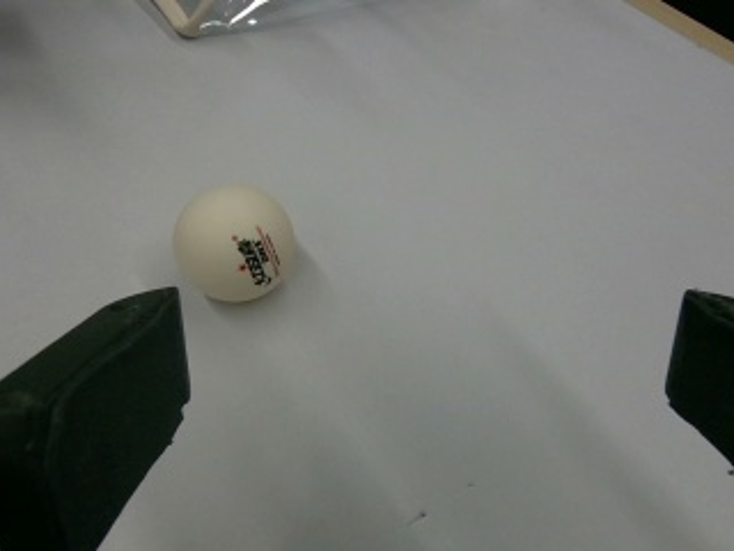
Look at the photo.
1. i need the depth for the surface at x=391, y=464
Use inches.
6 inches
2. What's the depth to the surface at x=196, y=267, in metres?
0.16 metres
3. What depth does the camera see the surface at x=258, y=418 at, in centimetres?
16 centimetres
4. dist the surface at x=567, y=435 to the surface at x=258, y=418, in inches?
4 inches
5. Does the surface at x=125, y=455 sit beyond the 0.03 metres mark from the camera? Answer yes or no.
yes
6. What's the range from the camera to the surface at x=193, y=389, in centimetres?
16 centimetres
